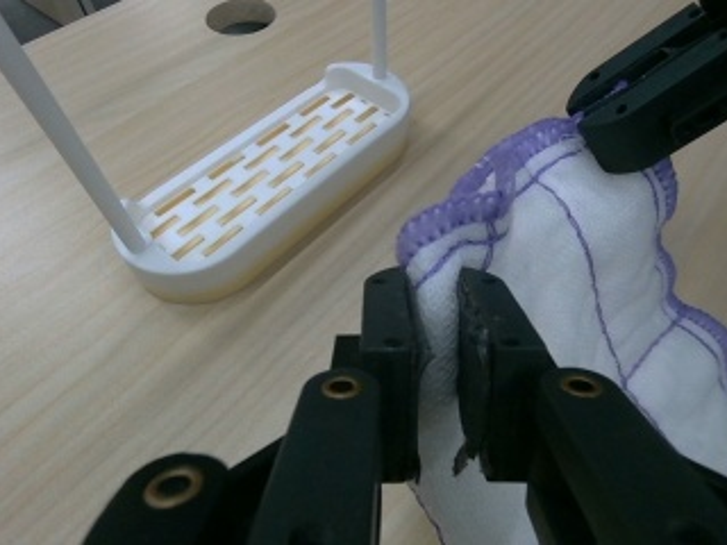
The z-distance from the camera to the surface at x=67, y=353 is 20.9 centimetres.
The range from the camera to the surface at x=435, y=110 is 29.2 centimetres.
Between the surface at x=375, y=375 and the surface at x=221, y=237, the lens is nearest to the surface at x=375, y=375.
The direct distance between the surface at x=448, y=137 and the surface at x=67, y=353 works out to 21.6 centimetres.
